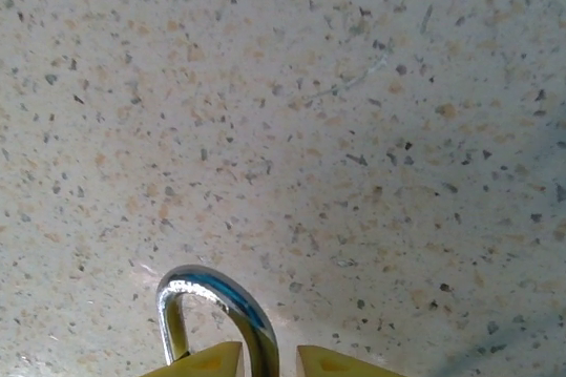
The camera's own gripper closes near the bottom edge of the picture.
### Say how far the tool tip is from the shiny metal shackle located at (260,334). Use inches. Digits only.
1

